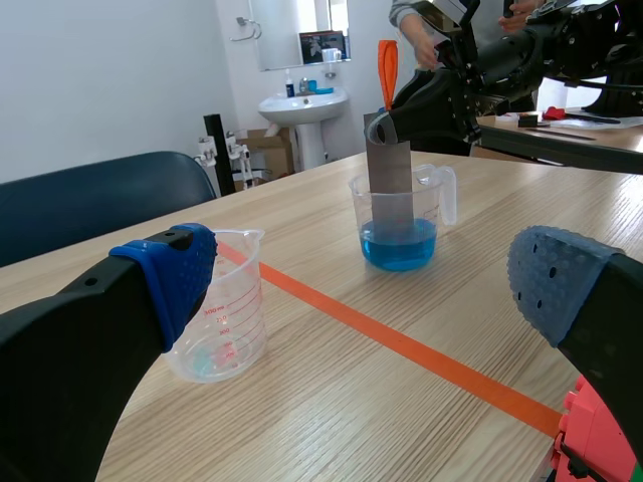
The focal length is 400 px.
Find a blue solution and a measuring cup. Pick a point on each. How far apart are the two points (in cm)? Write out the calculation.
Blue solution: pixel (392, 253), depth: about 39.3 cm
Measuring cup: pixel (396, 223), depth: about 37.6 cm
Offset in the image plane: about 2.9 cm
Depth offset = 39.3 - 37.6 = 1.7 cm
Distance = sqrt(offset in the image plane^2 + depth offset^2) = sqrt(2.9^2 + 1.7^2) = 3.4 cm
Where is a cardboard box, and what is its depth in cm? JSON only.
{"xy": [275, 148], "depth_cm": 274.8}
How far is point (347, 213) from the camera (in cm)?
57.2
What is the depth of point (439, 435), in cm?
22.6
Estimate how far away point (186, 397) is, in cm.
27.3
